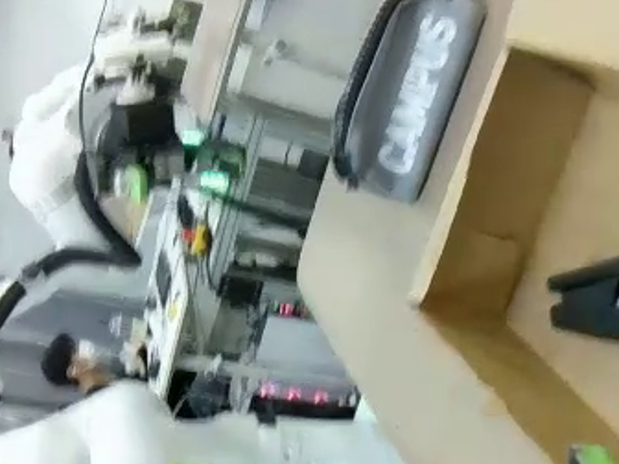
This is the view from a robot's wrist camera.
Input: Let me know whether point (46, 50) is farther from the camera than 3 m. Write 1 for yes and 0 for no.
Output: 1
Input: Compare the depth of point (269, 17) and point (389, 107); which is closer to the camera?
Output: Point (389, 107) is nearer the lens.
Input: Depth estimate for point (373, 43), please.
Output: Roughly 0.6 m from the viewpoint.
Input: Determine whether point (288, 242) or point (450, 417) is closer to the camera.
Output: The nearer one is point (450, 417).
